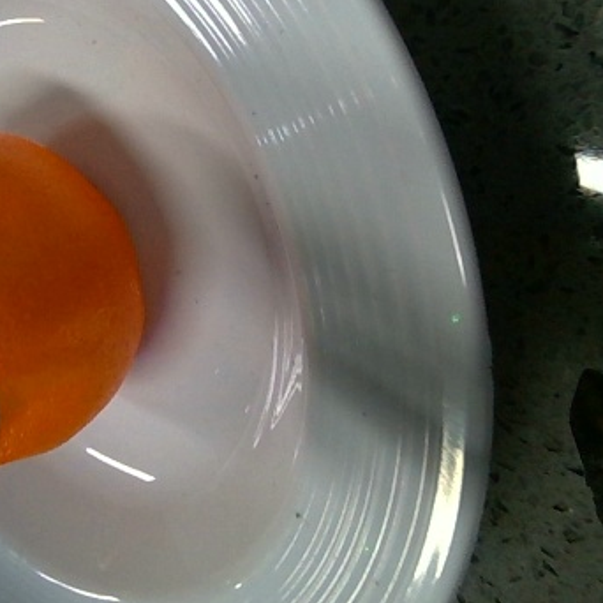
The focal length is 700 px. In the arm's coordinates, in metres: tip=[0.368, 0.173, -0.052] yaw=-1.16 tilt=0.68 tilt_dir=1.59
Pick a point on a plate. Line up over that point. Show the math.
Plate: pixel (312, 513)
Where the gripper would land: (311, 355)
Error right in the picture ≈ 0.001 m
Error up in the picture ≈ -0.031 m
Picture right, in the arm's axes = (cos(yaw), sin(yaw)) = (cos(-1.16), sin(-1.16)) = (0.399, -0.917)
Picture up, in the arm's axes = (-sin(yaw), cos(yaw)) = (0.917, 0.399)
Move = error right × picture right + error up × picture up = 0.001 × (0.399, -0.917) + (-0.031) × (0.917, 0.399) = (-0.028, -0.013) m
Target = tip + move = (0.368, 0.173) + (-0.028, -0.013) = (0.340, 0.160) m
Length of the move = √((-0.028)² + (-0.013)²) = 0.031 m
Lined up to begin with (within 0.02 m)? 0.031 ≥ 0.02, so no
